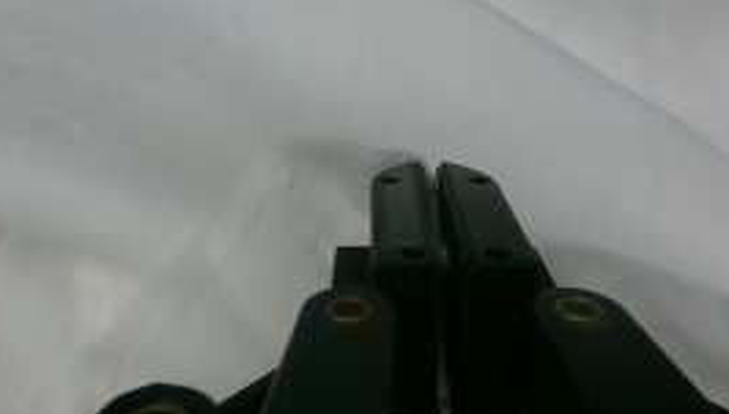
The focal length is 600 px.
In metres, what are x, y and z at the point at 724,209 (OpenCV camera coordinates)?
(0.104, 0.001, 0.171)

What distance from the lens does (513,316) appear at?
7.9cm

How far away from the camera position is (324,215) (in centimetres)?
17.1

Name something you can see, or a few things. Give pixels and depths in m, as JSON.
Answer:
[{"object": "white garment", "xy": [130, 108], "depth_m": 0.189}]

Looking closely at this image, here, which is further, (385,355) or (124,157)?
(124,157)

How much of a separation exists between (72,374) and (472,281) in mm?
118

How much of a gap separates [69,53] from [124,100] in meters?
0.032

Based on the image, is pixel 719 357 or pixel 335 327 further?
pixel 719 357

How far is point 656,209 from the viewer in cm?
17.1

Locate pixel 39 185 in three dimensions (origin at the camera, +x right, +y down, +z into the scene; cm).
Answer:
(-9.5, -0.6, 17.4)

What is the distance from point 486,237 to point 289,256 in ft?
0.295

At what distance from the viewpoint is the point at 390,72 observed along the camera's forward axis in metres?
0.197

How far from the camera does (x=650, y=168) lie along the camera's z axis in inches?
7.01

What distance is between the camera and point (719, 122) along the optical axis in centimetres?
18.6

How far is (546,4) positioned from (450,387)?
0.169 meters

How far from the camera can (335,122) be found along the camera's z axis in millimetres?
186

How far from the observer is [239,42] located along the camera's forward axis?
20.3 centimetres
